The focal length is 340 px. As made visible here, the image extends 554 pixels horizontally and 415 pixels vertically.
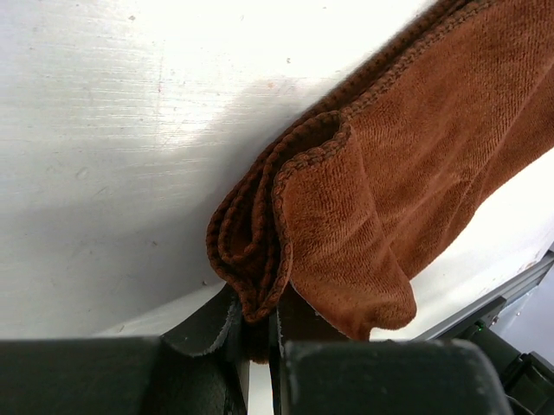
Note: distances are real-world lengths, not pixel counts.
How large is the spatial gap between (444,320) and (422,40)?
373mm

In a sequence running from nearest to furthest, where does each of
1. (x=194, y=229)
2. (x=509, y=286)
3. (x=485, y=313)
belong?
(x=194, y=229)
(x=485, y=313)
(x=509, y=286)

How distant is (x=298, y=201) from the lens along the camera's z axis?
12.7 centimetres

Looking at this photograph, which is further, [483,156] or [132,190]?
[483,156]

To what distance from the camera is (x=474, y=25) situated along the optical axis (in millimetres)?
143

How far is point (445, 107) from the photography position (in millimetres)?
161

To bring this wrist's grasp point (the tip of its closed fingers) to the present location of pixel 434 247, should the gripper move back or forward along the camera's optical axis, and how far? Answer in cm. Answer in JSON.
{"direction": "forward", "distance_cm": 7.3}

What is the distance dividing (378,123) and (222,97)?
6.8 cm

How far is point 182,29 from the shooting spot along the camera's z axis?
0.090 m

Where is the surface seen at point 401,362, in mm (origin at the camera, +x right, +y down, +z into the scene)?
(11, 15, 32)

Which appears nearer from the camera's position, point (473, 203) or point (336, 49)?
point (336, 49)

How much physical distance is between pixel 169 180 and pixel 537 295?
788mm

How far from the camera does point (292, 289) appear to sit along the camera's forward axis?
0.375ft

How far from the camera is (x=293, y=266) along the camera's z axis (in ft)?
0.463

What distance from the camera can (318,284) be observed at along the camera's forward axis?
159mm

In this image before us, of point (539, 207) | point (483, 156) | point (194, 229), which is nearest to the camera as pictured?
point (194, 229)

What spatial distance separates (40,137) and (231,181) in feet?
0.193

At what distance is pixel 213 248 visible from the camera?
0.126 m

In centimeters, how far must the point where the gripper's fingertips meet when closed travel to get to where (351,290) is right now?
5.5

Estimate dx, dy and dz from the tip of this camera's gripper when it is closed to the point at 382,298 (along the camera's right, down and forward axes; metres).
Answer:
(0.065, 0.026, 0.044)

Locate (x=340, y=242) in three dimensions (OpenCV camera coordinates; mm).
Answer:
(25, 14, 147)

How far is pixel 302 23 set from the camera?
0.357 feet

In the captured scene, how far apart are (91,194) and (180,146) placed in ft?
0.098

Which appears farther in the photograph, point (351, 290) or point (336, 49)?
point (351, 290)

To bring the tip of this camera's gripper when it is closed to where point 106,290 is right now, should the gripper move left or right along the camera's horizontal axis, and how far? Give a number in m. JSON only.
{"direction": "left", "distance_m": 0.054}

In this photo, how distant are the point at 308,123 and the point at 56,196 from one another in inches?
3.25

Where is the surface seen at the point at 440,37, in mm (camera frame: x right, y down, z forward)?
(64, -70, 135)
